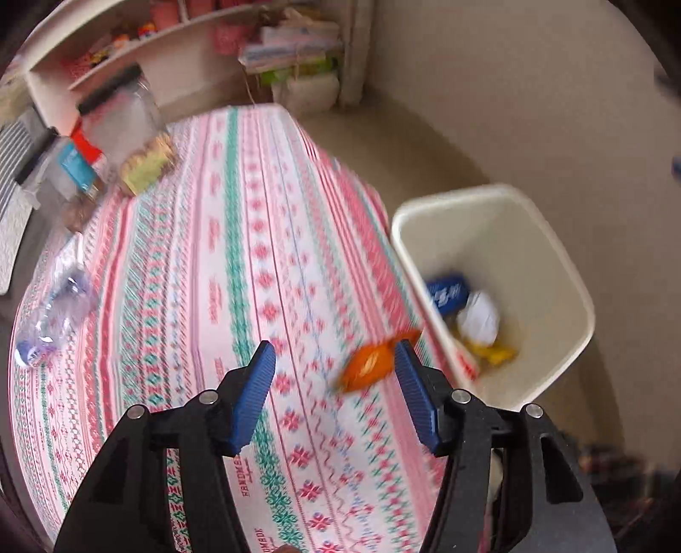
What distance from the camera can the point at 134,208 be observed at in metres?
0.256

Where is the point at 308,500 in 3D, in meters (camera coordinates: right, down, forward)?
(-0.019, 0.158, 0.139)

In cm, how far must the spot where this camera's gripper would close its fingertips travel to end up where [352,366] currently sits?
5.4

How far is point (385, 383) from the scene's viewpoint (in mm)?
181

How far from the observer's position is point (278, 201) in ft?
0.838

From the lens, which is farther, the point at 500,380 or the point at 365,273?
the point at 500,380

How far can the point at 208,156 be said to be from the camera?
0.288 m

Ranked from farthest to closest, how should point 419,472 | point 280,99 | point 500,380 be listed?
1. point 280,99
2. point 500,380
3. point 419,472

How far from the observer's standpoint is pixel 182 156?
298 millimetres

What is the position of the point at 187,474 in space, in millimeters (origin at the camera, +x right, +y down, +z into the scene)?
(-34, 45, 41)

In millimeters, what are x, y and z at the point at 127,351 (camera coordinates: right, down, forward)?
(-195, 66, 182)

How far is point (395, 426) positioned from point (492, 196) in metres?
0.286

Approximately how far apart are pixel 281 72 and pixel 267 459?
0.905 meters

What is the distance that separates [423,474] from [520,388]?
237 millimetres

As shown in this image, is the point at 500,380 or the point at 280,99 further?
the point at 280,99

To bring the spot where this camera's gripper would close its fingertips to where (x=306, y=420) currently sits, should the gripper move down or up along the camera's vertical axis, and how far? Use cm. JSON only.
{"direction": "down", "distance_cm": 6.5}

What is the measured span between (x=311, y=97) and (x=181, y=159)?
0.605 m

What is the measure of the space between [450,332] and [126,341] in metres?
0.441

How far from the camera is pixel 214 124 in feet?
1.061

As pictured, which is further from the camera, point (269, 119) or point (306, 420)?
point (269, 119)

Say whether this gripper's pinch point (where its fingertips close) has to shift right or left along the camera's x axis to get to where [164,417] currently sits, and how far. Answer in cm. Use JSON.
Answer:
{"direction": "left", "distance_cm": 5.4}

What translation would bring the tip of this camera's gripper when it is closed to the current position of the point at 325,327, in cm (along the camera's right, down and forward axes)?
(-0.7, 0.1, 6.9)

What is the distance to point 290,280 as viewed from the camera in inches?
8.53

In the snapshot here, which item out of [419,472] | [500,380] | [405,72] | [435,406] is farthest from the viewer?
[405,72]

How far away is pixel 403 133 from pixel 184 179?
72.9cm

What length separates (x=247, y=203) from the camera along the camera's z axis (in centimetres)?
24.9

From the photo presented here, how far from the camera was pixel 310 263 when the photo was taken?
0.736 feet
